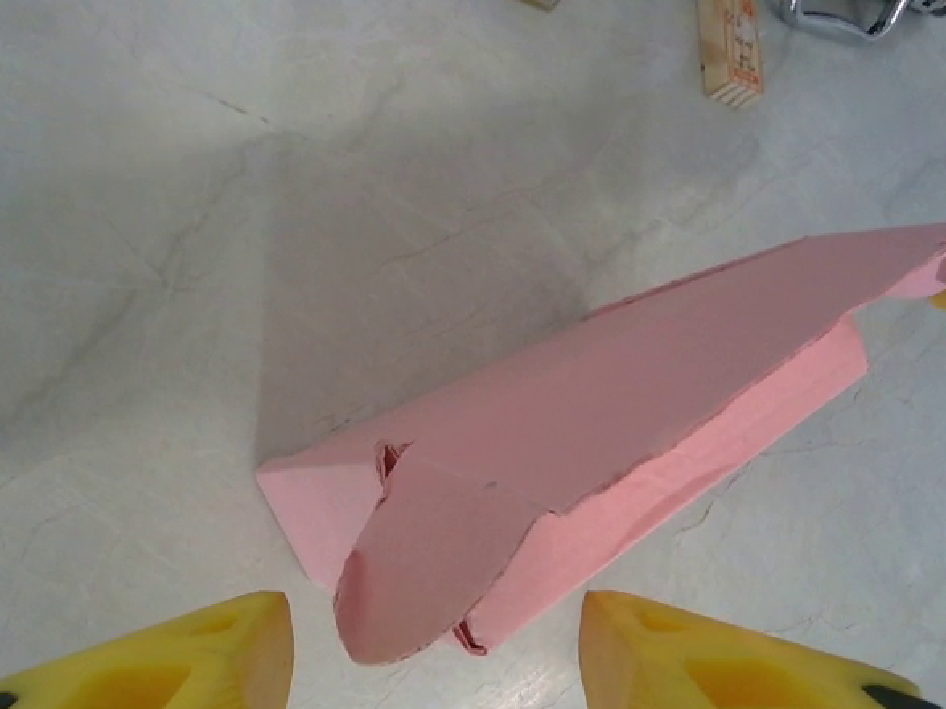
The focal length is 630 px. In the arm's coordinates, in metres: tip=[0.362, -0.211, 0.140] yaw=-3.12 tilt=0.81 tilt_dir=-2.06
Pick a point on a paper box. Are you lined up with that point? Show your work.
Paper box: at (456, 513)
Going straight down, the gripper lands at: (435, 626)
Offset right in the image ≈ 0.001 m
Offset up in the image ≈ 0.016 m
Image right, in the arm's axes = (cos(yaw), sin(yaw)) = (cos(-3.12), sin(-3.12)) = (-1.000, -0.022)
Image up, in the arm's axes = (-sin(yaw), cos(yaw)) = (0.022, -1.000)
Move = offset right * image right + offset up * image up = 0.001 * (-1.000, -0.022) + 0.016 * (0.022, -1.000) = (-0.001, -0.016) m
Goal = tip + move = (0.362, -0.211) + (-0.001, -0.016) = (0.361, -0.227) m
Distance to move = sqrt((-0.001)^2 + (-0.016)^2) = 0.016 m
Lined up (within 0.02 m)? 0.016 < 0.02, so yes
